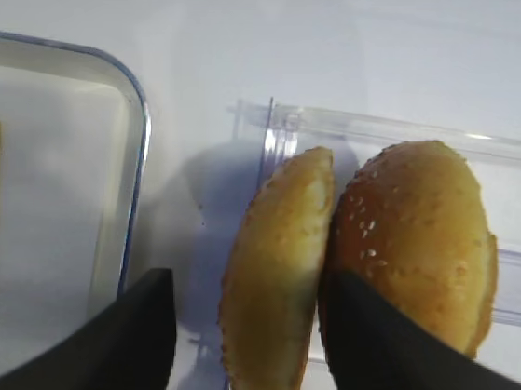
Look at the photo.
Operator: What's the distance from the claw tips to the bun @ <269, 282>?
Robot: 6 mm
